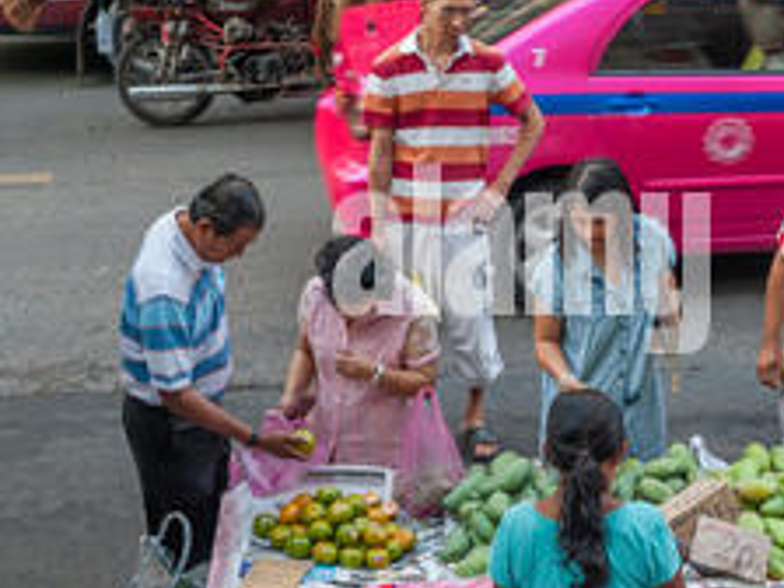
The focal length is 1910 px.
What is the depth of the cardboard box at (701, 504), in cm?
534.4
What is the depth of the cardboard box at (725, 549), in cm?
514.8
